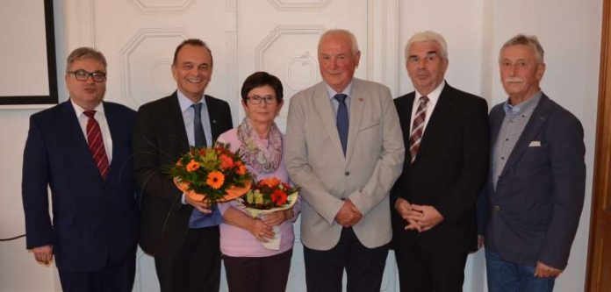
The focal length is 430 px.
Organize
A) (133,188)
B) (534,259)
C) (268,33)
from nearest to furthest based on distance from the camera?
(534,259) → (133,188) → (268,33)

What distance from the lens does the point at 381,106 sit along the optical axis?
2.36 metres

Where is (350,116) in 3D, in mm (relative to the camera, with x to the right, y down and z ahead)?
(246, -162, 2348)

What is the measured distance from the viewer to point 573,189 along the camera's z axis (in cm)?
202

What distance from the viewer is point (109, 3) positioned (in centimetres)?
324

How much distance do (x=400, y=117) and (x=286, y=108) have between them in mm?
1102

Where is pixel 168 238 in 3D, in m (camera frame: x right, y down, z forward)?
(-0.74, 0.50, 2.33)

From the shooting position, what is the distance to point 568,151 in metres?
2.02

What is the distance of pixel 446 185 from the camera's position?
2293 millimetres

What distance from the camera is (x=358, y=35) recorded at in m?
3.21

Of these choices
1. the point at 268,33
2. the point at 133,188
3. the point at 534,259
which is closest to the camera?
the point at 534,259

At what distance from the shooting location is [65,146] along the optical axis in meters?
2.28

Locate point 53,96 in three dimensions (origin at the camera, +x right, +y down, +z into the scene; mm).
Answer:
(-1891, -368, 3238)

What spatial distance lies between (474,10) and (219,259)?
2.47 metres

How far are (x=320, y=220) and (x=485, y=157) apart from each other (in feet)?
3.03

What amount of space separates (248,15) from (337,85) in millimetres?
1224

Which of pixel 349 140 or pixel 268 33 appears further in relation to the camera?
pixel 268 33

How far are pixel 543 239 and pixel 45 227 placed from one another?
2.55m

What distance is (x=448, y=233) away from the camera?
2295 millimetres

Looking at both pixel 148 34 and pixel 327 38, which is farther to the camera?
pixel 148 34

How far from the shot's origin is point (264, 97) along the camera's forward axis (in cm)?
229

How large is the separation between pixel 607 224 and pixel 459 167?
1075mm
